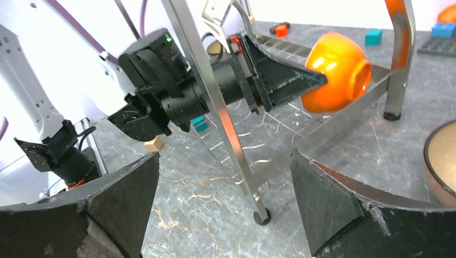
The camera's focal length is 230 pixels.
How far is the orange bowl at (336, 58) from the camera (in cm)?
29.9
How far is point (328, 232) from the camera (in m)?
0.094
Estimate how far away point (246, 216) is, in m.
0.326
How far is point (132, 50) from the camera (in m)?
0.260
